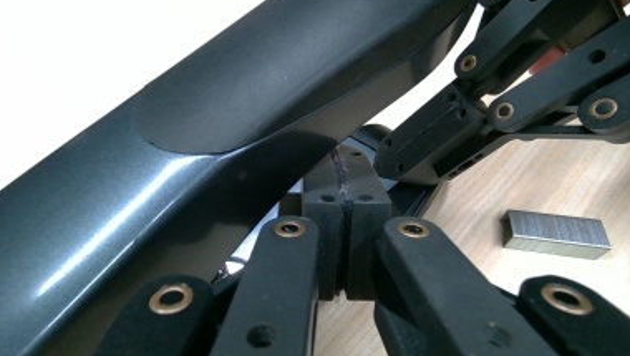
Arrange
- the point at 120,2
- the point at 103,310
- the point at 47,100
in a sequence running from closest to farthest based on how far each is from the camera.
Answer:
the point at 103,310
the point at 47,100
the point at 120,2

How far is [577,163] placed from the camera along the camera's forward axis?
0.171 meters

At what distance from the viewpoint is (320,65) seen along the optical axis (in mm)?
66

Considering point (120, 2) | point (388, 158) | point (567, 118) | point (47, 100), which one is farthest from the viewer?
point (120, 2)

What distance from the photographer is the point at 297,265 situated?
2.39 inches

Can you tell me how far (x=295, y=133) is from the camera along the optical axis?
67mm

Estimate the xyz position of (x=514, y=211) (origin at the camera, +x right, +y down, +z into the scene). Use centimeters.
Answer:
(7.9, 1.3, 14.4)

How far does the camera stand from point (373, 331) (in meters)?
0.129

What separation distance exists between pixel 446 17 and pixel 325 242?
5.6cm

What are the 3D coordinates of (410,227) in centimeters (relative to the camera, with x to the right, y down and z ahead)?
(1.9, 1.0, 7.3)

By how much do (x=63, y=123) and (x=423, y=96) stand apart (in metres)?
0.201

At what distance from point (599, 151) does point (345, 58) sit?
0.558ft

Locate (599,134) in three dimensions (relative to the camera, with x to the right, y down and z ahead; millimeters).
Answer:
(73, -11, 93)

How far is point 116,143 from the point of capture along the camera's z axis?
0.197 feet

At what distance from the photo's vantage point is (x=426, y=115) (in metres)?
0.119

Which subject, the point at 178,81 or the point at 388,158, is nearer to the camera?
the point at 178,81

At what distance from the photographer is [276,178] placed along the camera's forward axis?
0.219 feet

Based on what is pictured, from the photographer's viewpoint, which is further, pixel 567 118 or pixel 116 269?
pixel 567 118

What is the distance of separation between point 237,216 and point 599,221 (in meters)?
0.145

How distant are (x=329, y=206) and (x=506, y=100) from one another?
6.3cm

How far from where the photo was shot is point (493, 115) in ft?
0.343

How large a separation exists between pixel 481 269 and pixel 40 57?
0.292m

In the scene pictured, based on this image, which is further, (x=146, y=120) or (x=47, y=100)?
(x=47, y=100)
